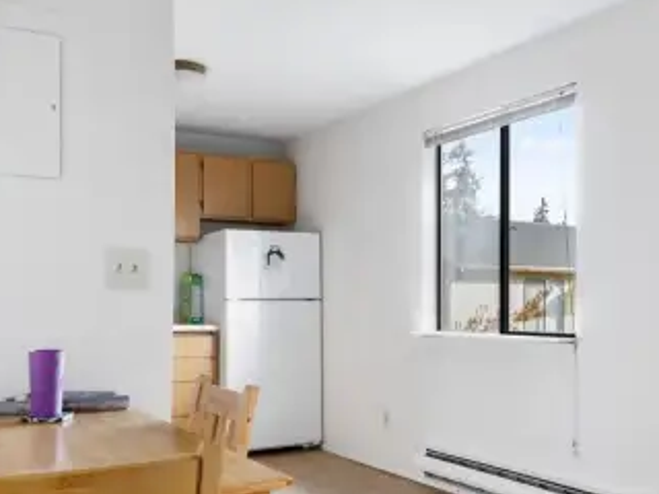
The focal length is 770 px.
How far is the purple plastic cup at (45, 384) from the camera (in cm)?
210.2
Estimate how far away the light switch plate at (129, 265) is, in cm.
248.3
